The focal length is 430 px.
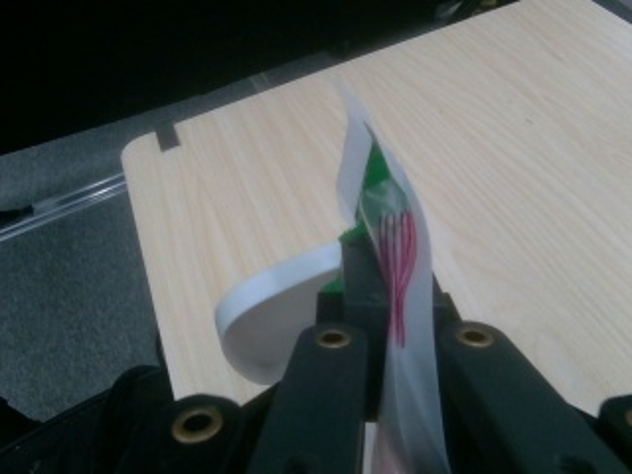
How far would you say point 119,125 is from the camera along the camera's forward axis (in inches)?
55.70

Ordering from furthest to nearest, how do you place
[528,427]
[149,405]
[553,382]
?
[149,405]
[553,382]
[528,427]

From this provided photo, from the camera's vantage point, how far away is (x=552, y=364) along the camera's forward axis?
289 millimetres

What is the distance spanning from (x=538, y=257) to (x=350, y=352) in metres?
0.315

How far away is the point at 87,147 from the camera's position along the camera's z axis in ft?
4.502

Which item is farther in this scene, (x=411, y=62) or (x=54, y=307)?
(x=54, y=307)

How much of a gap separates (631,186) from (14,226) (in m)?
1.402

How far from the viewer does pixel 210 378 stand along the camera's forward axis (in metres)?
0.318

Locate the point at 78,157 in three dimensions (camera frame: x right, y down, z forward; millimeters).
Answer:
(-731, -247, 1355)

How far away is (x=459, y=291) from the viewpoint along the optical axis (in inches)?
12.90

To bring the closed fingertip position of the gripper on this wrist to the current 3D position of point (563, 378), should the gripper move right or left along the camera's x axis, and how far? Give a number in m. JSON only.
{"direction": "right", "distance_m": 0.155}

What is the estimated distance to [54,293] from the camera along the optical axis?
42.81 inches

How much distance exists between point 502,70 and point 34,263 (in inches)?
46.69

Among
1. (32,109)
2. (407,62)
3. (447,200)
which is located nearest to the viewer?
(447,200)

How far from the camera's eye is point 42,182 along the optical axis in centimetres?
130.7

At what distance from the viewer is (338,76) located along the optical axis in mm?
489

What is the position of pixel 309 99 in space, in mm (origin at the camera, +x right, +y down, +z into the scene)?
(-7, -151, 473)

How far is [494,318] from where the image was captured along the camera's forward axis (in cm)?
31.2

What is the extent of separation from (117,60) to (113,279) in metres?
0.514

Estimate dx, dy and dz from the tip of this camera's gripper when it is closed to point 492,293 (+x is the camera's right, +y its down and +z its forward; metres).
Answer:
(0.121, 0.037, 0.211)

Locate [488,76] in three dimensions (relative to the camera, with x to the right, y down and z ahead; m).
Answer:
(0.190, -0.176, 0.459)

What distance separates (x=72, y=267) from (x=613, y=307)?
3.849 ft

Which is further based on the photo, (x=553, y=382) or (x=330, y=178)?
(x=330, y=178)

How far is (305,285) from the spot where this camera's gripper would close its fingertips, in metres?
0.044

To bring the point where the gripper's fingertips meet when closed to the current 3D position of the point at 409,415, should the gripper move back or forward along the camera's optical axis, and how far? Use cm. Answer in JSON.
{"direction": "back", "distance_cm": 4.2}

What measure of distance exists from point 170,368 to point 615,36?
0.575 metres

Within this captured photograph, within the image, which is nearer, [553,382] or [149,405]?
[553,382]
